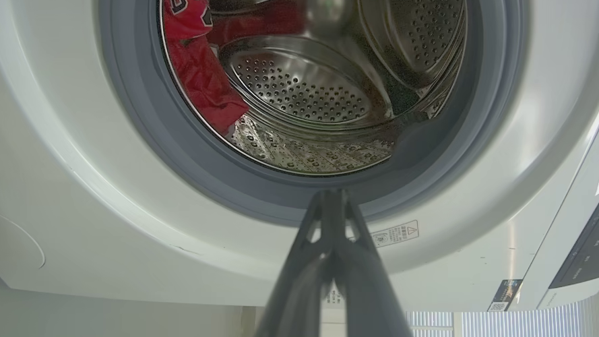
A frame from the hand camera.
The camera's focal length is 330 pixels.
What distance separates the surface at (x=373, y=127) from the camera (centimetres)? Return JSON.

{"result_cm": 72.2}

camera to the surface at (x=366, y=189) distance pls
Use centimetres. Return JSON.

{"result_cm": 36.5}

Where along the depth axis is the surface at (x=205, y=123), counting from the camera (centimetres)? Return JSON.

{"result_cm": 41.6}

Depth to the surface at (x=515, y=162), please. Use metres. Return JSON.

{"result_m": 0.296}

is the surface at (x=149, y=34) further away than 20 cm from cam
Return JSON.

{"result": true}

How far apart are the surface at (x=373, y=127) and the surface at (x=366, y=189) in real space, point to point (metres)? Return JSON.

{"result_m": 0.385}

